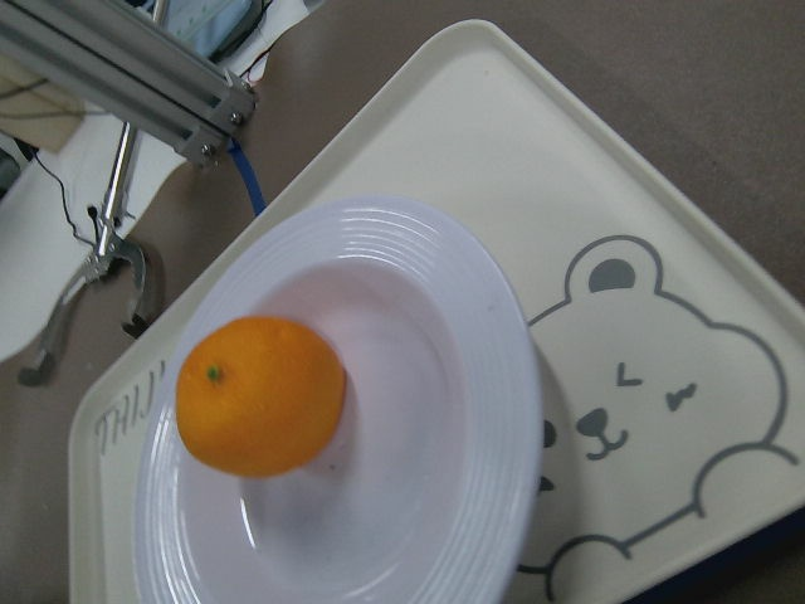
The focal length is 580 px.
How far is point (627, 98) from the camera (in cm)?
23.9
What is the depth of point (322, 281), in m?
0.24
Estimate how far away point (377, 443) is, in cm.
24.0
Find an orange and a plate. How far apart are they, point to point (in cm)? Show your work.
Orange: at (260, 383), depth: about 21.0 cm
Plate: at (409, 334), depth: about 23.1 cm
Gap across the image: about 5.6 cm
Depth gap = 23.1 - 21.0 = 2.1 cm
Straight-line distance = sqrt(gap across the image^2 + depth gap^2) = sqrt(5.6^2 + 2.1^2) = 6.0 cm
